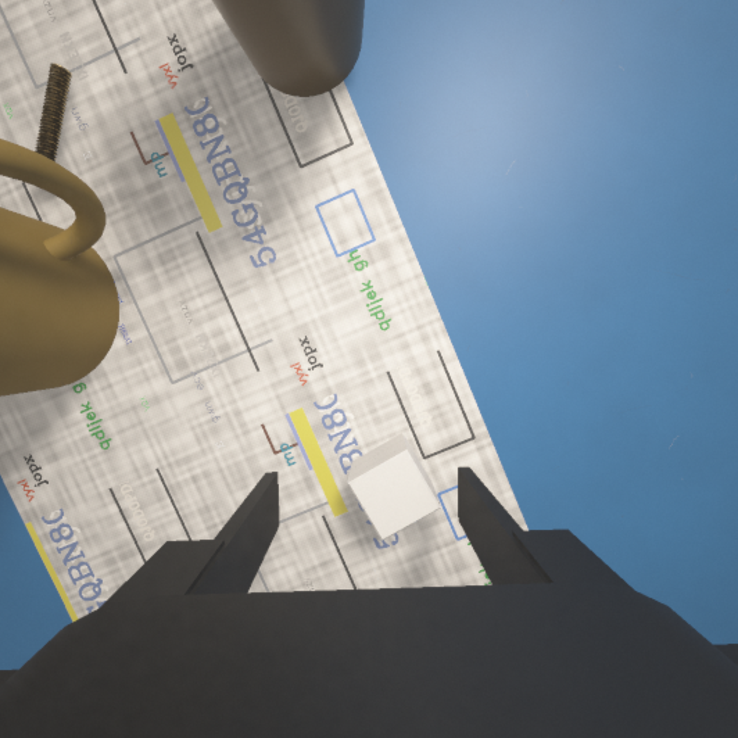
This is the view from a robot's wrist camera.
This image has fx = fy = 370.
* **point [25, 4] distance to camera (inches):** 6.8
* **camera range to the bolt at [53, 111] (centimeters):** 16.9
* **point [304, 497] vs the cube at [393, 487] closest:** cube at [393, 487]
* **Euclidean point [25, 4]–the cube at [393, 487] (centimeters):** 28.5
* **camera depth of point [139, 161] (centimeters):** 17.8
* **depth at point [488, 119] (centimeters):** 17.2
